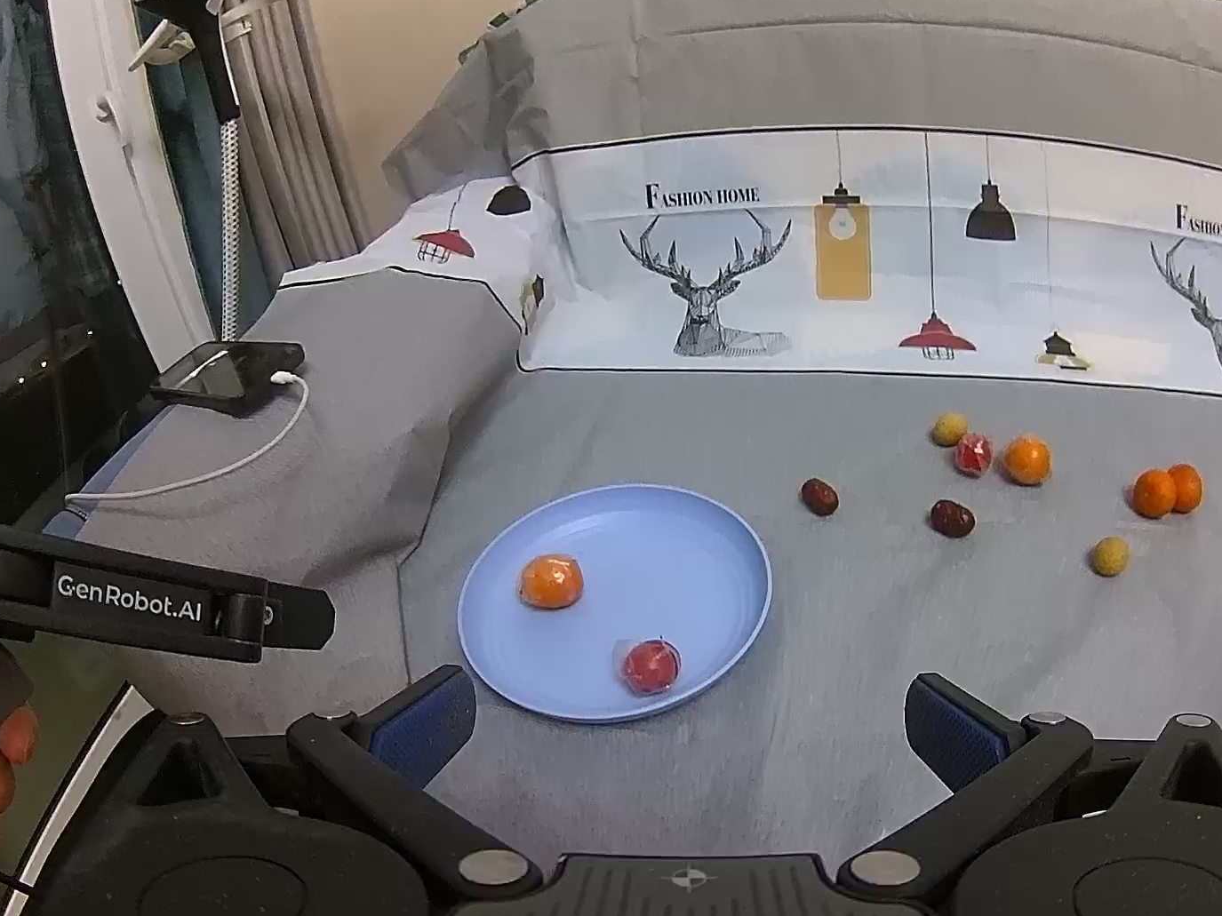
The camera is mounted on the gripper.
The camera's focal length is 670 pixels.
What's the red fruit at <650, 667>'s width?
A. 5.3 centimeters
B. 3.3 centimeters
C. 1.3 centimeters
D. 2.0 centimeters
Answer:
B
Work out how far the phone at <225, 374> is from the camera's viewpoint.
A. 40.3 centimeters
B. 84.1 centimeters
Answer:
A
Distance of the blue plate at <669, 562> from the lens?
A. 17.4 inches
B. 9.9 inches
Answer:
A
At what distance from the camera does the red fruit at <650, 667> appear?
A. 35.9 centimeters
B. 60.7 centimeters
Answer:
A
